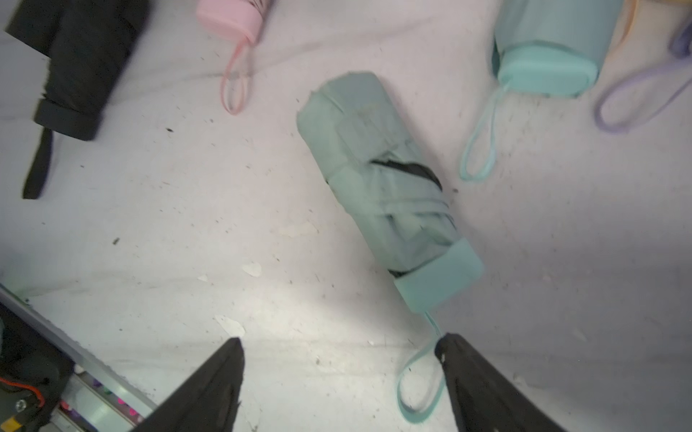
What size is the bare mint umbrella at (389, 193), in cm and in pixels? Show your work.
Actual size ≈ 16.3 cm
Edges: (324, 83), (451, 296)
Apparent size = √((451 − 324)² + (296 − 83)²) = 248 px
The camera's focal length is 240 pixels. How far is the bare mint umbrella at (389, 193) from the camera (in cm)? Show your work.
Distance = focal length × actual size ÷ apparent size = 240 × 16.3 ÷ 248 = 15.8 cm
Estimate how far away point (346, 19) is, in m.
0.226
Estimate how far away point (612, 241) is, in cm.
16.4
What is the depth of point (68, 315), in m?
0.225
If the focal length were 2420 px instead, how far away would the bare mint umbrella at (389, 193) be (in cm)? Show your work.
Distance = focal length × actual size ÷ apparent size = 2420 × 16.3 ÷ 248 = 159.1 cm
